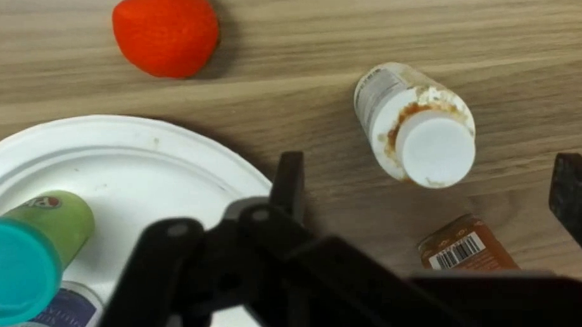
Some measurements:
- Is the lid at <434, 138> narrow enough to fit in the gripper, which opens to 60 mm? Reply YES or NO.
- YES
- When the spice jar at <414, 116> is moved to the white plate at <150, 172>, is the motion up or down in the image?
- down
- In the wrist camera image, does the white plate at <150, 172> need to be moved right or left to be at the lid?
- right
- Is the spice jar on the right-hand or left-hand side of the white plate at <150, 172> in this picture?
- right
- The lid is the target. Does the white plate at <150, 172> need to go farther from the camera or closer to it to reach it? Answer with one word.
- closer
